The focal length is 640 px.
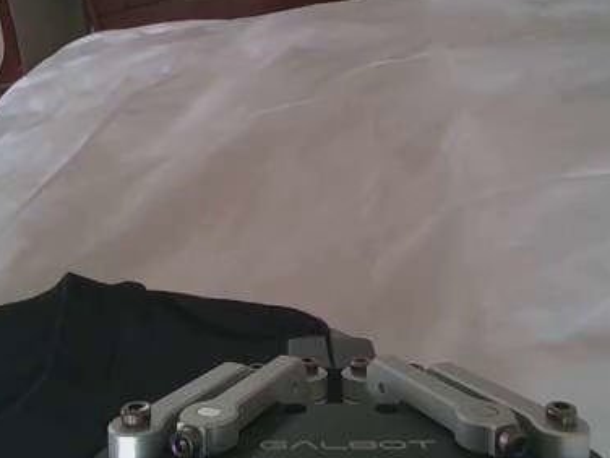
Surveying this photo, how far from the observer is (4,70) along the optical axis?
254.5 cm

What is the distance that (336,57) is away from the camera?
0.794m

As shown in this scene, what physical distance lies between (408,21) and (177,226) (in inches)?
22.08

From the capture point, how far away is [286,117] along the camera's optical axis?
0.649 m

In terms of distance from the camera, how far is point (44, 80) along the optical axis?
3.427 feet

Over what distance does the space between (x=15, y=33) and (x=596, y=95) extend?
2491mm

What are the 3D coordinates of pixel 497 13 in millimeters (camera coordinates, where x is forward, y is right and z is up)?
(861, 263, 295)

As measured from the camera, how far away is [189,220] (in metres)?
0.508

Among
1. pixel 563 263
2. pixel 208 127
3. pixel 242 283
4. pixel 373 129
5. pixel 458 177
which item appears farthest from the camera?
pixel 208 127

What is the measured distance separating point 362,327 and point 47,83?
85.1cm

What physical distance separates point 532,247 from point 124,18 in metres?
2.613

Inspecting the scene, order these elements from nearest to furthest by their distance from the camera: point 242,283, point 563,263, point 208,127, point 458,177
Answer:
point 563,263 → point 242,283 → point 458,177 → point 208,127

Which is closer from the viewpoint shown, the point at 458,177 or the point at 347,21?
the point at 458,177

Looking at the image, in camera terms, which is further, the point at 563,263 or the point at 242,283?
the point at 242,283

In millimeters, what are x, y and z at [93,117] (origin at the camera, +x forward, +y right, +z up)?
(775, -262, 138)

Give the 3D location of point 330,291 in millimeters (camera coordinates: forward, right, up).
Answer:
(390, 15, -38)

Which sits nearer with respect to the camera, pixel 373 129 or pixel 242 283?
pixel 242 283

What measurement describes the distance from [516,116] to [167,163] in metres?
0.324

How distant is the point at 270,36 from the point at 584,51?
470 millimetres

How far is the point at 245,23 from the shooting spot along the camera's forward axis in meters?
1.110

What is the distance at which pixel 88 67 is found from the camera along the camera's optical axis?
1.035 metres

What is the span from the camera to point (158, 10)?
2.627m

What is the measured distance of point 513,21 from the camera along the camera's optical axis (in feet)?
2.647
